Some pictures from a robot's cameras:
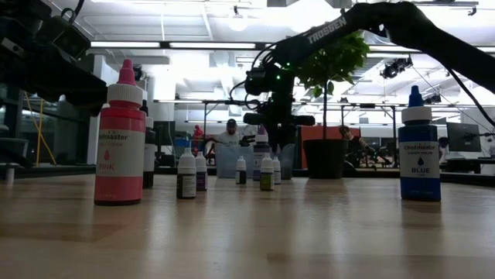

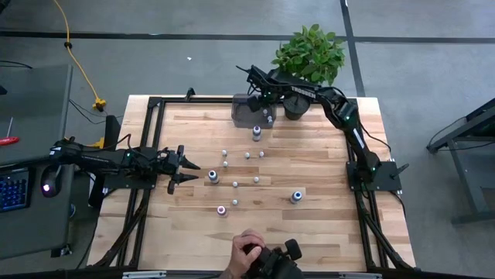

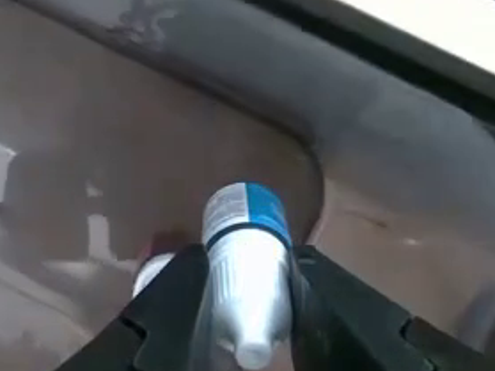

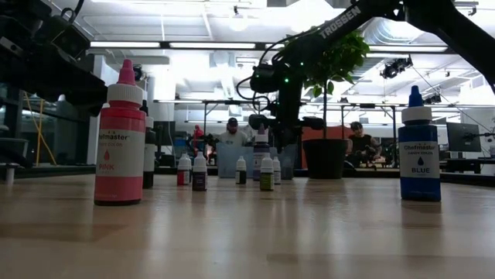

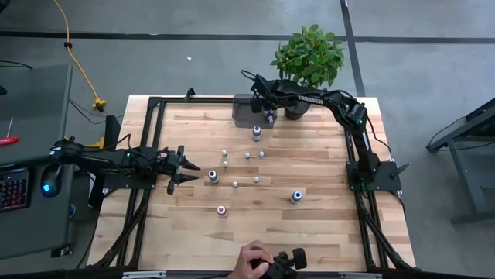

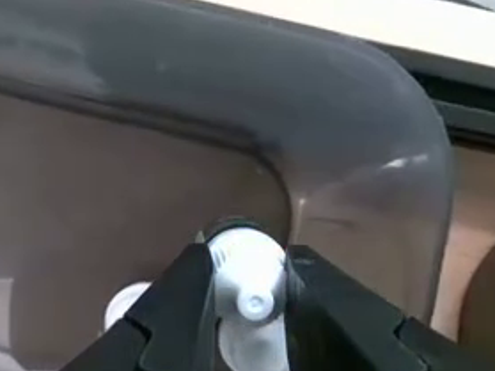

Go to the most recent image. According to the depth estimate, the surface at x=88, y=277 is 16.5 cm from the camera.
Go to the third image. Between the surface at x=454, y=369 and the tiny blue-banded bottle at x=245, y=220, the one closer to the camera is the surface at x=454, y=369.
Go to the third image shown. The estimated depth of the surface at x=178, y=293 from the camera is 8.2 cm.
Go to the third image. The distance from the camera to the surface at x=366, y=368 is 6.7 cm.
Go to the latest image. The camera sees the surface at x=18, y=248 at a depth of 16.3 cm.
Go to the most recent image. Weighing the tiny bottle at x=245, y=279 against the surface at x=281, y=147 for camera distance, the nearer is the tiny bottle at x=245, y=279.
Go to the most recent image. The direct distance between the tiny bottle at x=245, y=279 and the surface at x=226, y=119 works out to 7.4 cm.
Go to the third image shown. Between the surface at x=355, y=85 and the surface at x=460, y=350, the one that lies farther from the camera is the surface at x=355, y=85.
